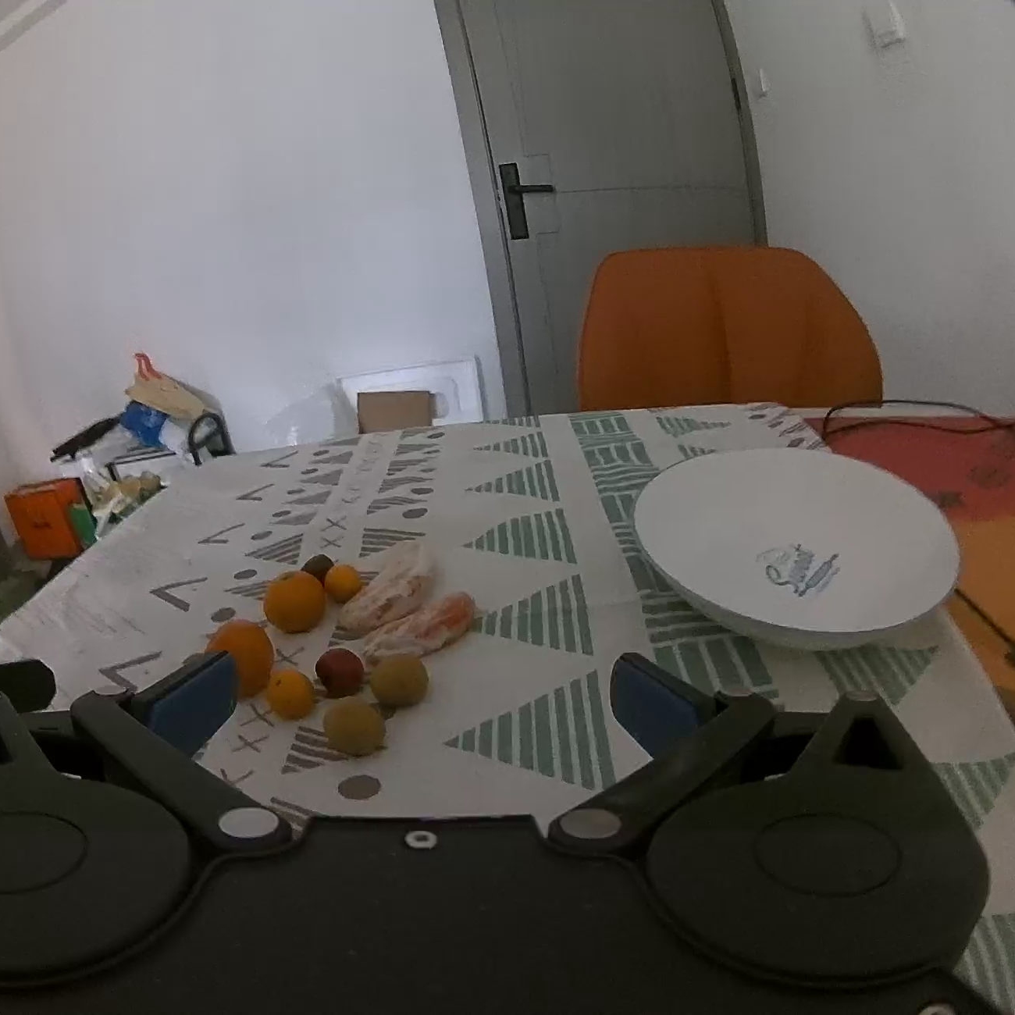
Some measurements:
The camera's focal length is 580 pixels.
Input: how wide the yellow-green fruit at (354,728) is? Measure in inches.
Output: 1.1 in.
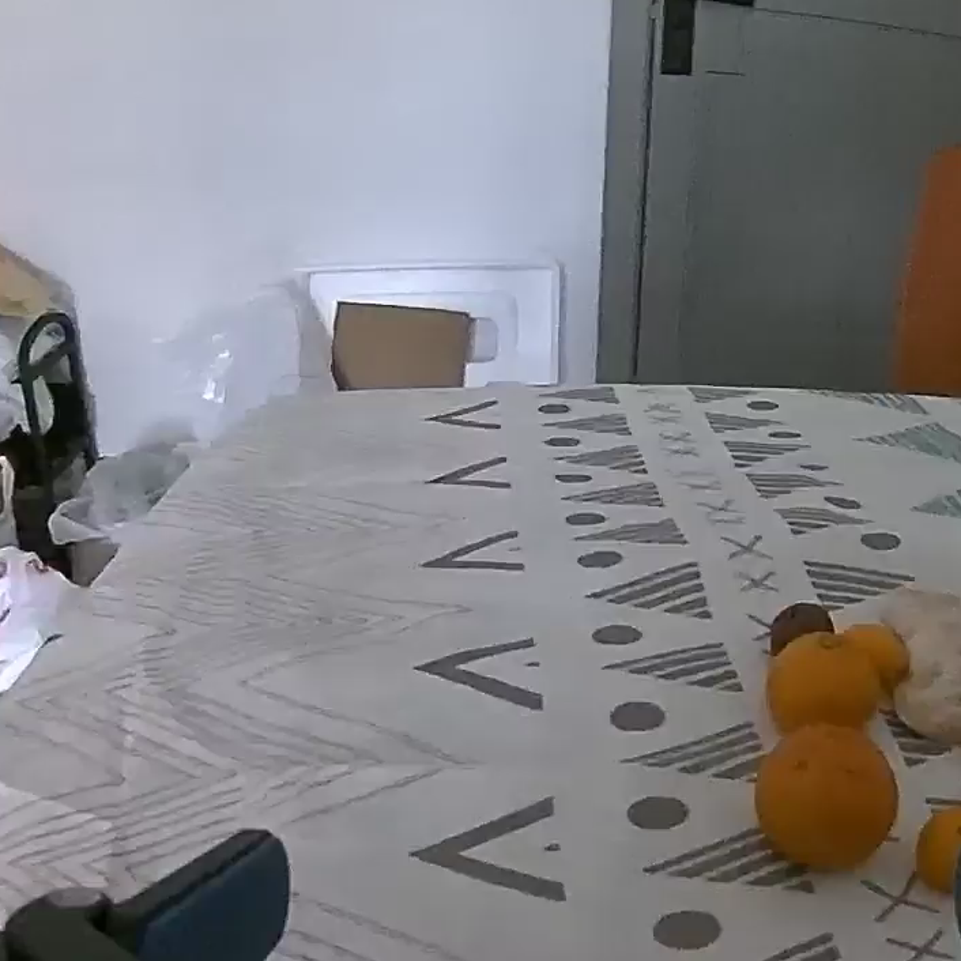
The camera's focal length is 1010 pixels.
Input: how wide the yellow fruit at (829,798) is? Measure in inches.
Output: 1.6 in.
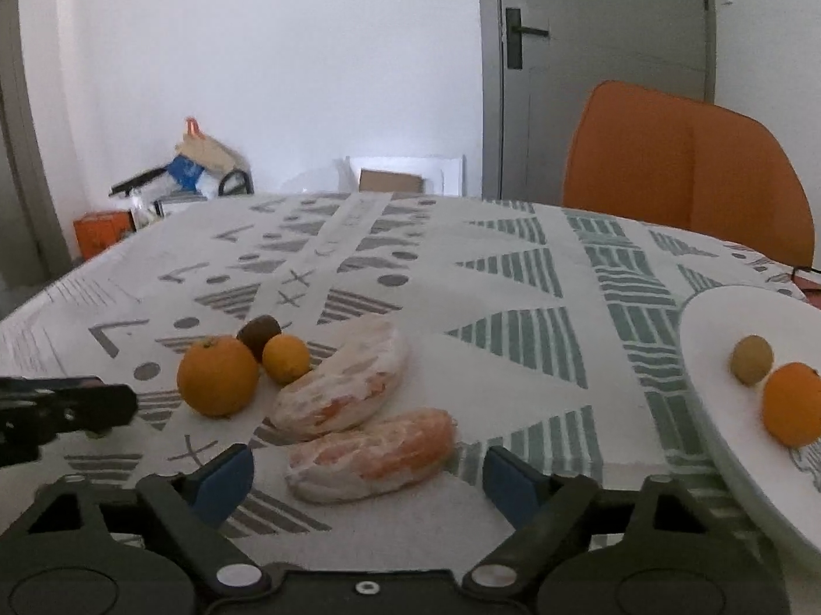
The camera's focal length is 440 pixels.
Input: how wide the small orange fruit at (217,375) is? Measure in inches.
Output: 1.5 in.
